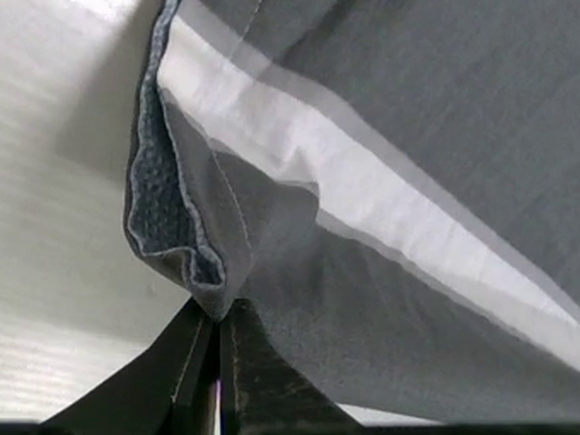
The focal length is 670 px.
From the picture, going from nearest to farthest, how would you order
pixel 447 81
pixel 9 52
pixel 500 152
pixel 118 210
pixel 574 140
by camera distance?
pixel 9 52, pixel 118 210, pixel 447 81, pixel 500 152, pixel 574 140

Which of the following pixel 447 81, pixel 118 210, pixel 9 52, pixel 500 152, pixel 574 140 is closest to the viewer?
pixel 9 52

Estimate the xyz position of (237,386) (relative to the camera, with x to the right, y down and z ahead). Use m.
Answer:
(-0.007, 0.023, 0.091)

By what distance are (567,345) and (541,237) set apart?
0.08 m

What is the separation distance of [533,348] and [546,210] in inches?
2.80

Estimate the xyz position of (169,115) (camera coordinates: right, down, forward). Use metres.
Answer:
(-0.031, -0.026, 0.171)

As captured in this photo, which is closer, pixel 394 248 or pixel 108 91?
pixel 108 91

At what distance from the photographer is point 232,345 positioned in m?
0.11

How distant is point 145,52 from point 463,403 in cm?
19.9

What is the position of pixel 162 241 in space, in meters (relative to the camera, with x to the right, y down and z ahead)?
(-0.034, 0.006, 0.174)

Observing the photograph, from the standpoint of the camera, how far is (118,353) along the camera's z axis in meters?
0.20

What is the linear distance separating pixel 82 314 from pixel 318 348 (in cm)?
8.1

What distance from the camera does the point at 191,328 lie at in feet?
0.39

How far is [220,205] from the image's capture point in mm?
181

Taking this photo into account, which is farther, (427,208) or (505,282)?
(505,282)

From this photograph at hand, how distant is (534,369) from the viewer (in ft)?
1.04

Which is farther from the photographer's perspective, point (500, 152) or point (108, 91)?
point (500, 152)

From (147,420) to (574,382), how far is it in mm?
311

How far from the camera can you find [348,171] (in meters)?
0.22

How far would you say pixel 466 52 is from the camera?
9.30 inches

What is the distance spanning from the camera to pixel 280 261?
208 mm

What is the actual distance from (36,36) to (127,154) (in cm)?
3.8

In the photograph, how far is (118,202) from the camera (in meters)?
0.18
